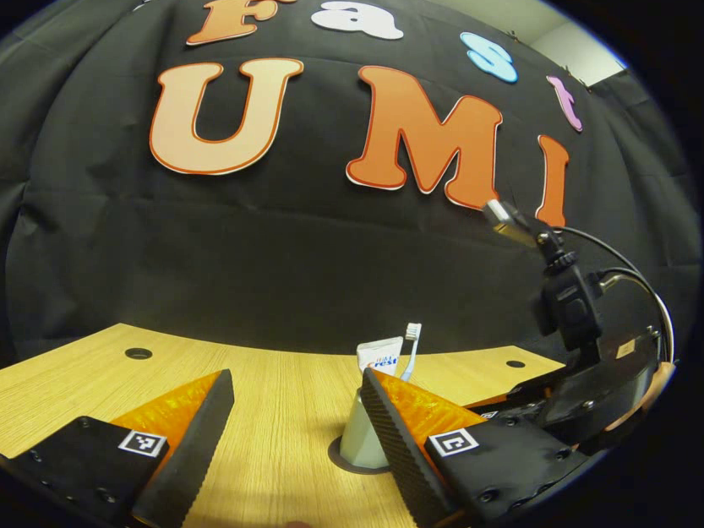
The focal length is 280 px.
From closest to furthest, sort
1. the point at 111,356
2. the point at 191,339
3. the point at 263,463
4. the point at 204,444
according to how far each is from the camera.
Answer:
the point at 204,444, the point at 263,463, the point at 111,356, the point at 191,339

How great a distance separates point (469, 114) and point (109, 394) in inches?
36.13

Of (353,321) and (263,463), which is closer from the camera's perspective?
(263,463)

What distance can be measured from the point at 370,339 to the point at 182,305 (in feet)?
1.338

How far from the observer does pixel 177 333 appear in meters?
0.472

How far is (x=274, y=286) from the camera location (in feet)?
1.628

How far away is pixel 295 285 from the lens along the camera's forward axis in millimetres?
505

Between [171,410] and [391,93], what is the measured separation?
2.046 ft

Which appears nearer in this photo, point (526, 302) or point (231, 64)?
point (231, 64)

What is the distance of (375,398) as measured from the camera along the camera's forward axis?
0.117 meters

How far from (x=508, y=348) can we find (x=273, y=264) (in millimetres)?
737

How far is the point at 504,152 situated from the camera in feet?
1.779

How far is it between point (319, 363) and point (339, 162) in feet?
1.459

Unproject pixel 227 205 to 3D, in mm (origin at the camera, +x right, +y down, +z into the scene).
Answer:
(-220, -121, 438)

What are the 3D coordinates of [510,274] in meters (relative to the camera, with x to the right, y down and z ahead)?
(0.416, 0.033, 0.615)

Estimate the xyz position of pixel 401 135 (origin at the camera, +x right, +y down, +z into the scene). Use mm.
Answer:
(110, -286, 480)

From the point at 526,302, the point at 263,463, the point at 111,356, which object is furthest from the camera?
the point at 526,302

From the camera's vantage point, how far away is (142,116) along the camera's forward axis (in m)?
0.349

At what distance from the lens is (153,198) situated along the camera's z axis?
0.398 metres

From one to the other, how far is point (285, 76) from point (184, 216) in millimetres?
379

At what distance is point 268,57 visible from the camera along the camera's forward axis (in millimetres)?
388

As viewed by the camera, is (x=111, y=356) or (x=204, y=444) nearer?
(x=204, y=444)

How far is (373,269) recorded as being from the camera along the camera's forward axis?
20.99 inches
